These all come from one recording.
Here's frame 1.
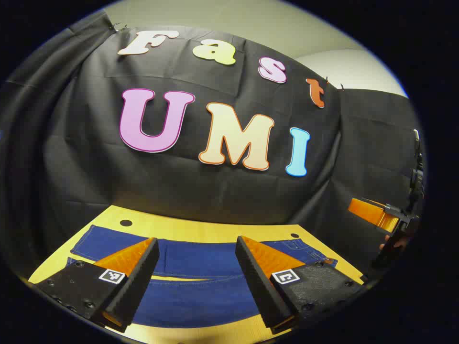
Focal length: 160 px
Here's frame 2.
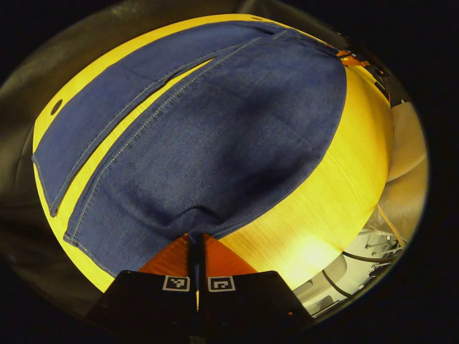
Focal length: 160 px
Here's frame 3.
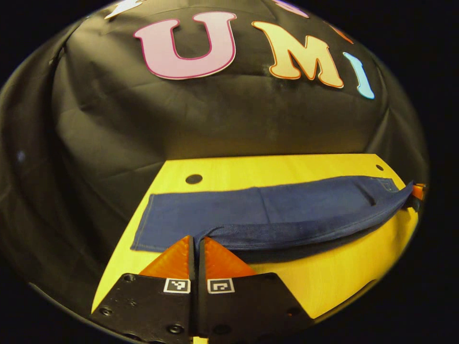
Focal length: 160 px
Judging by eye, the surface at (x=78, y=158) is 47 cm from the camera.
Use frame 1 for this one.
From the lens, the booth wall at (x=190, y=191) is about 69 cm away.
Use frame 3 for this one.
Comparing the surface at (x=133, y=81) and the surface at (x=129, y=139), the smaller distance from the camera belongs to the surface at (x=133, y=81).
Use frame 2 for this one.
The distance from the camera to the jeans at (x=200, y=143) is 13 cm.
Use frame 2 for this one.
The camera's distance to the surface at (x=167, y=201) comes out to 12 cm.
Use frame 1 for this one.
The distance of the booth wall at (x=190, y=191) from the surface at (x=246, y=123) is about 46 cm.
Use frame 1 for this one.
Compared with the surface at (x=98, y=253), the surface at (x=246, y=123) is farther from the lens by 44 cm.
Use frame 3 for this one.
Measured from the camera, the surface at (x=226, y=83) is 43 cm away.
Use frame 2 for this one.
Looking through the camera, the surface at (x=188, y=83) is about 14 cm away.
